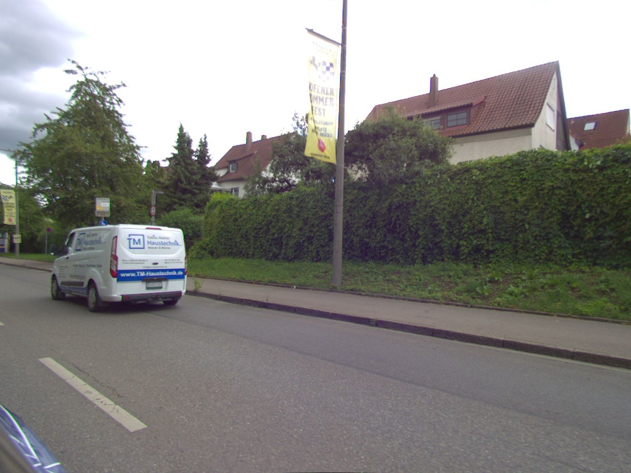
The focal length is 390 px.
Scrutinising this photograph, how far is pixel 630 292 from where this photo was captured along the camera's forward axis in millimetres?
7391

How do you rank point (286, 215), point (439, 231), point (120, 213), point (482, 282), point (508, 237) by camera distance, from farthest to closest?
1. point (120, 213)
2. point (286, 215)
3. point (439, 231)
4. point (508, 237)
5. point (482, 282)

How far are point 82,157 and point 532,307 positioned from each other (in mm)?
28350

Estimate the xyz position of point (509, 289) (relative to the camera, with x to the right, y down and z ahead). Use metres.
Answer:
(4.61, 1.23, 9.15)

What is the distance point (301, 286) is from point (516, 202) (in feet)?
22.1

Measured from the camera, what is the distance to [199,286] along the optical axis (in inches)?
354

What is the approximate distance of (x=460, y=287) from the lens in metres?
9.73

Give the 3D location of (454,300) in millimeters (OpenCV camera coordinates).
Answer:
(3334, 1492, 9282)

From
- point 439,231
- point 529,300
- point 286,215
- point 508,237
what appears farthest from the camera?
point 286,215

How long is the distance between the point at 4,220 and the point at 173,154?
32514mm

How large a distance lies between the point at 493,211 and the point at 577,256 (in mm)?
2263

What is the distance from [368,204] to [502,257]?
15.5 ft

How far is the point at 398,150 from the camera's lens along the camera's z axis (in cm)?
1233

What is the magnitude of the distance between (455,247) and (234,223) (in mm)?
11038

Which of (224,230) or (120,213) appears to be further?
(120,213)

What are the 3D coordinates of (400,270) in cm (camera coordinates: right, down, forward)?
(264, 101, 1204)

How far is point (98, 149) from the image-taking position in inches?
1083

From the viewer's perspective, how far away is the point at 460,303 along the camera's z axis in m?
8.96

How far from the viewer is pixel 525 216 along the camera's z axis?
999cm

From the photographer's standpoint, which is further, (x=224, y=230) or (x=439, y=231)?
(x=224, y=230)

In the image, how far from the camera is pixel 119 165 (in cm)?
3163

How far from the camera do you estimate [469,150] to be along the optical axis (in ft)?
72.8

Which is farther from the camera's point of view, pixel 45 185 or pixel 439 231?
pixel 45 185
